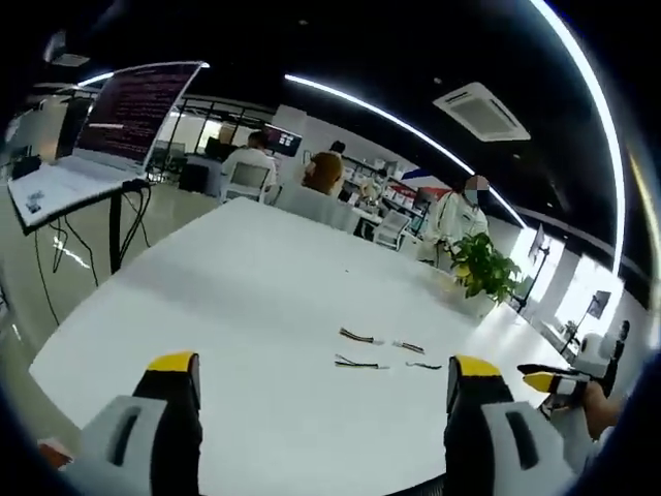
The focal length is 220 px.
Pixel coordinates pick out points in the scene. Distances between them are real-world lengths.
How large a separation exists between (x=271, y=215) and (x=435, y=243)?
1254 millimetres

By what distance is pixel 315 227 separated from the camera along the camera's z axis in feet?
3.543

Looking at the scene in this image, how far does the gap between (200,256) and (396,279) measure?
0.673 meters

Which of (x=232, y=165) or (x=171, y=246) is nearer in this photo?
(x=171, y=246)

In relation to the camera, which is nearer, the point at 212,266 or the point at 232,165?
the point at 212,266

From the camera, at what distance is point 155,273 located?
0.991 ft

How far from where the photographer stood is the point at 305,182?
8.319ft

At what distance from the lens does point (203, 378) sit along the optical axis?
191mm

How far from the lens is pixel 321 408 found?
219 millimetres

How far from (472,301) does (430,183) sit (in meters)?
5.882

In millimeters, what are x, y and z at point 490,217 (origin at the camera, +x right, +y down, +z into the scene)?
(5110, -1279, 5370)

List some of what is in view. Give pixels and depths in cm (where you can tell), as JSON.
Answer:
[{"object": "white table", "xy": [239, 300], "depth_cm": 35.2}, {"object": "laptop", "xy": [104, 140]}]

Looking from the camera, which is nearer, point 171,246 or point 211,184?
point 171,246

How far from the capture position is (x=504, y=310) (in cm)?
116.5

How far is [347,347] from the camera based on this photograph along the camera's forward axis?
1.143 feet

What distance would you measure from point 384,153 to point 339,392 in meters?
6.274

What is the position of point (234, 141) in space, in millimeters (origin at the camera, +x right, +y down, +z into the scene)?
(-2434, -3087, 4791)

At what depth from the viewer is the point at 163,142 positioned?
3.644m
